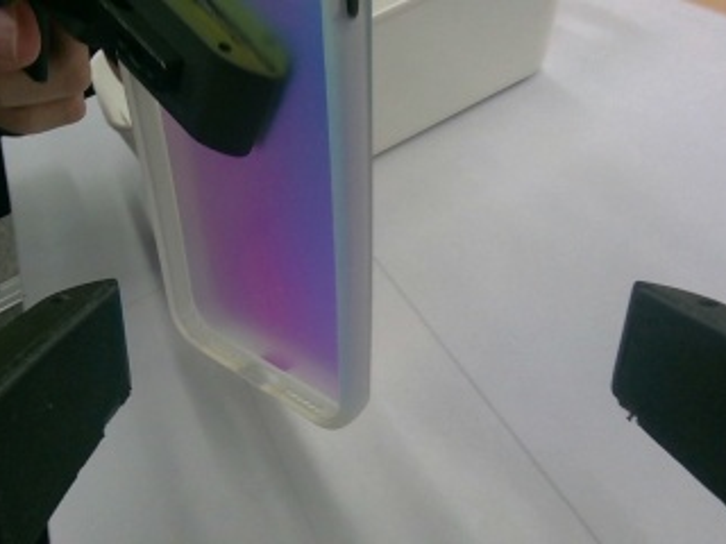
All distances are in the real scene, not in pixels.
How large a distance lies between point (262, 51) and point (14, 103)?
4.59 inches

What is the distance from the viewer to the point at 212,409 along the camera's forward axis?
23.7 centimetres

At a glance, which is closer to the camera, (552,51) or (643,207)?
(643,207)

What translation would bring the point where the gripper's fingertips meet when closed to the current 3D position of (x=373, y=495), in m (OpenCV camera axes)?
(0.004, 0.086, 0.093)

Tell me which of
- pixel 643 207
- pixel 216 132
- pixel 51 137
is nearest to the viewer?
pixel 216 132

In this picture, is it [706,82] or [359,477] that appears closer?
[359,477]

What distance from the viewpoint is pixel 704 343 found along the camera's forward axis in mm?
74

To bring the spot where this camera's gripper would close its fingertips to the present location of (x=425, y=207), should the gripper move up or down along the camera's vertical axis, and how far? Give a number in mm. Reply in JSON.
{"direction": "up", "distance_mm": 44}

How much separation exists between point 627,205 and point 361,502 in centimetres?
20.4

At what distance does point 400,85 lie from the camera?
285 mm

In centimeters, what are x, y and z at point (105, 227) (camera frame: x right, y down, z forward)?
(-17.6, -3.0, 32.4)

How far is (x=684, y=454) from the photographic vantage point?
0.079 m

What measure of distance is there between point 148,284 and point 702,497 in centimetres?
28.3

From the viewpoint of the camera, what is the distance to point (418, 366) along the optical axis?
236 millimetres

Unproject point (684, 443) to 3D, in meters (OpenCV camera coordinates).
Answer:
(0.048, 0.026, 0.078)

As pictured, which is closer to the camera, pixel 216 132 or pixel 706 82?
pixel 216 132

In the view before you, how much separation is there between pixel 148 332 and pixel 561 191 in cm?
24.5

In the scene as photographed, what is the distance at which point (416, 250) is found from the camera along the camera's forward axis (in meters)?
0.275

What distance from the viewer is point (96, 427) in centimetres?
7.6

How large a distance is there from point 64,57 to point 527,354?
0.727 ft

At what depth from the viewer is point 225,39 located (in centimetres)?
9.9

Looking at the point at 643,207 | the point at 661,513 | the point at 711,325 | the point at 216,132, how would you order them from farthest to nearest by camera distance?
the point at 643,207 → the point at 661,513 → the point at 216,132 → the point at 711,325

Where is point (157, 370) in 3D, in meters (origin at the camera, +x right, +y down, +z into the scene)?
(-0.109, 0.053, 0.254)

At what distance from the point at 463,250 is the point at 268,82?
18.7cm

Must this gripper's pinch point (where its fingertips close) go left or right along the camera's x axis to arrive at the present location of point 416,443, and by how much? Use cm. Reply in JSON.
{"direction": "right", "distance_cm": 2.3}

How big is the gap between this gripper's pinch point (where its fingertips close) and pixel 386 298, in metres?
0.148

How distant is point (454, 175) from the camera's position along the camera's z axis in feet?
0.994
